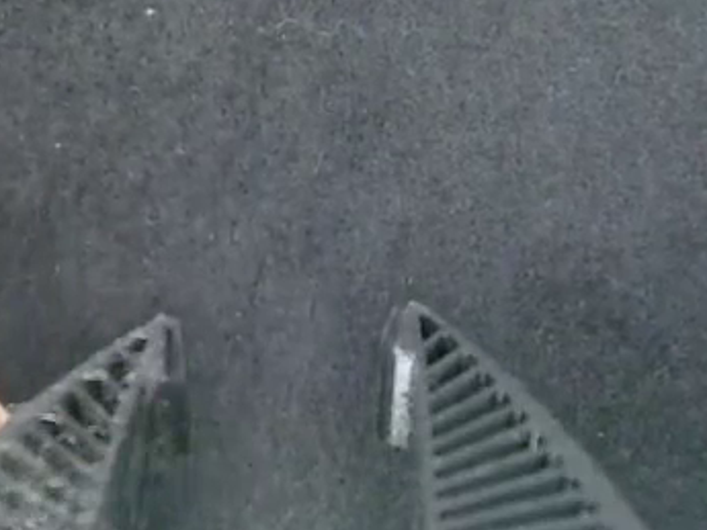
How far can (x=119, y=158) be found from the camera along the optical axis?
0.182 meters

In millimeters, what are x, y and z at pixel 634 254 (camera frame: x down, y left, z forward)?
(-2, -52, 181)

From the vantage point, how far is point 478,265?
7.06 inches

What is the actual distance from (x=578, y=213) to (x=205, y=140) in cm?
7.3

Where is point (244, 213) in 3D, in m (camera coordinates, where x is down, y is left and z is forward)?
(-0.010, 0.021, 0.180)

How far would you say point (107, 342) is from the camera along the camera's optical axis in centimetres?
17.2

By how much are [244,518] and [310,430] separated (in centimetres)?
1.9

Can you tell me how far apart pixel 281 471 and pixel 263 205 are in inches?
1.98

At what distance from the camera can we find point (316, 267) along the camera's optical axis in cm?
17.8

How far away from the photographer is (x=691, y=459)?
17.3 cm

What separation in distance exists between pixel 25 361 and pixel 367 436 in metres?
0.066

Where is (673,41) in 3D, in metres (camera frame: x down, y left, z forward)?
(-0.044, -0.063, 0.191)

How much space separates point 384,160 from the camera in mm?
183

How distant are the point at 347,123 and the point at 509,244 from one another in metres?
0.039

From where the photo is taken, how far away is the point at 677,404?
17.5cm

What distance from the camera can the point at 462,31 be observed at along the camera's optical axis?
0.624 feet

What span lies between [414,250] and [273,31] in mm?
54

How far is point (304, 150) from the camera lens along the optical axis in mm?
183
